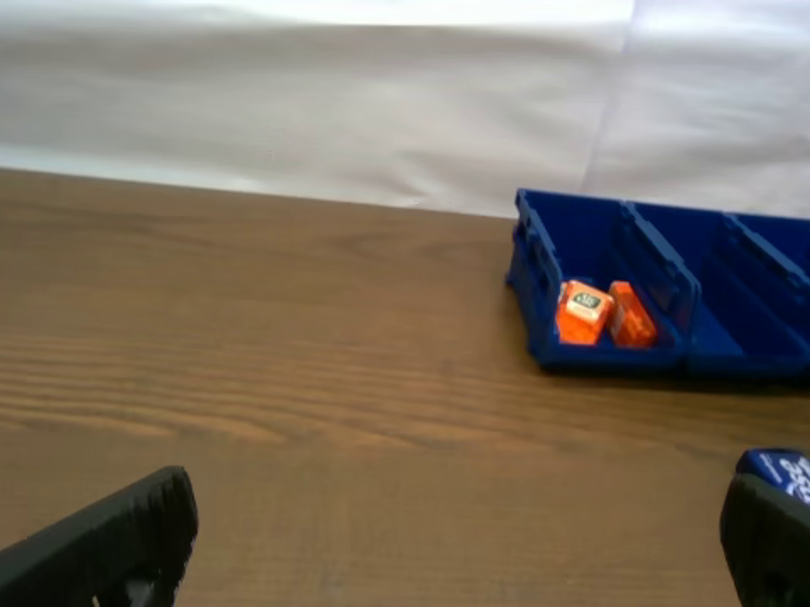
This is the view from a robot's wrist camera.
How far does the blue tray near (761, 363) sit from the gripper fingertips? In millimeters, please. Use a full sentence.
The Euclidean distance from the gripper fingertips to the blue tray near (761, 363) is 367 millimetres.

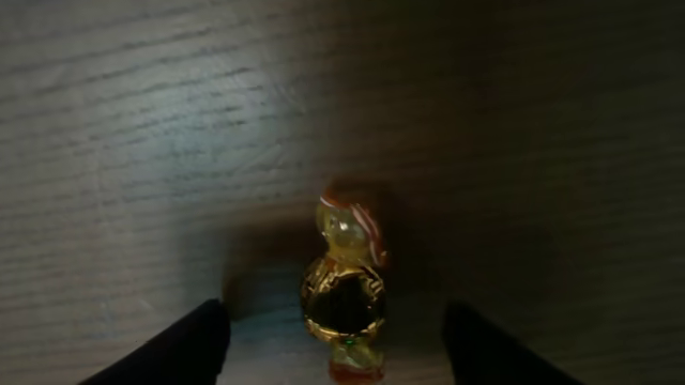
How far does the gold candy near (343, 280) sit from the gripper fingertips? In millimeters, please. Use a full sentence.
The Euclidean distance from the gripper fingertips to the gold candy near (343, 280) is 22 millimetres.

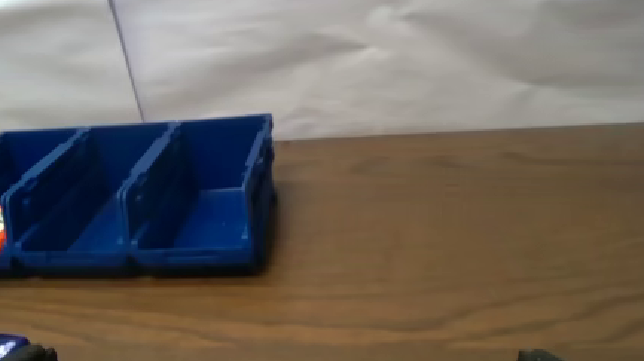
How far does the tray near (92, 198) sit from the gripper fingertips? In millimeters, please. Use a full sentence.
The Euclidean distance from the gripper fingertips to the tray near (92, 198) is 444 millimetres.

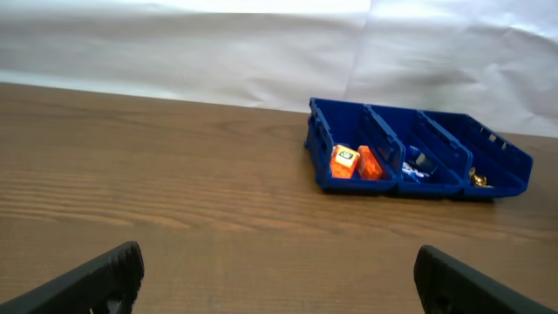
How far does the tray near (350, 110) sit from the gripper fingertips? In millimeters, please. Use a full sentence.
The Euclidean distance from the gripper fingertips to the tray near (350, 110) is 425 millimetres.

